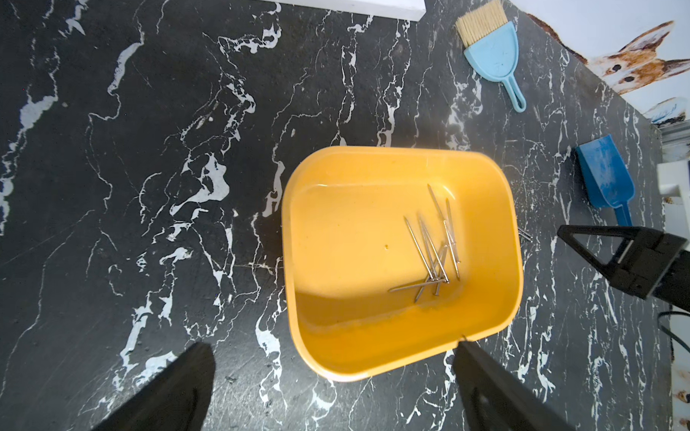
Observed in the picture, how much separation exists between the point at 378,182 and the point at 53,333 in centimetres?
28.1

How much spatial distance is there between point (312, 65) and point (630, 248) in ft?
1.297

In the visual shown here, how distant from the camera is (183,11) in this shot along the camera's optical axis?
0.216m

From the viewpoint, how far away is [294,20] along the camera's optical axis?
0.852 ft

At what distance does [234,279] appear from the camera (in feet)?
0.708

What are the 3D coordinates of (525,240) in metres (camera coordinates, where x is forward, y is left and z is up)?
(0.377, -0.257, -0.033)

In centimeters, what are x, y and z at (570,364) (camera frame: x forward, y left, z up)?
(39.2, -33.1, -20.5)

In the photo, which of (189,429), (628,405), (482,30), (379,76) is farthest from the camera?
(628,405)

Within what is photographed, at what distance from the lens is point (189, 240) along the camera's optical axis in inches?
8.02

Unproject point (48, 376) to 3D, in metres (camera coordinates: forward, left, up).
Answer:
(0.163, 0.198, -0.101)

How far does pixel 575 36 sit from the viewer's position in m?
0.473

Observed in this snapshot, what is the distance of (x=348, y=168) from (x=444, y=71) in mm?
220

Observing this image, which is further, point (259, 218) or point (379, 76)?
point (379, 76)

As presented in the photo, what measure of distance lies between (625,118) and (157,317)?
0.838 meters

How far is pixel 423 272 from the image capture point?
0.297 metres

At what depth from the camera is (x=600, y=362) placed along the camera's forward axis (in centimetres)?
42.3

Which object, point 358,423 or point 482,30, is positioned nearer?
point 358,423

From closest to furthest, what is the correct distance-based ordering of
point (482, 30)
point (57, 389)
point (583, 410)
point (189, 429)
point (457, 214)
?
point (189, 429) < point (57, 389) < point (457, 214) < point (482, 30) < point (583, 410)

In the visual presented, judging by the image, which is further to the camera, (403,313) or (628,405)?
(628,405)

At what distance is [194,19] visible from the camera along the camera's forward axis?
21.9cm

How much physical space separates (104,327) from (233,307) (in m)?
0.086

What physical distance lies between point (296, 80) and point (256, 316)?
0.215 m

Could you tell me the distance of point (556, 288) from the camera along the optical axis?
15.58 inches
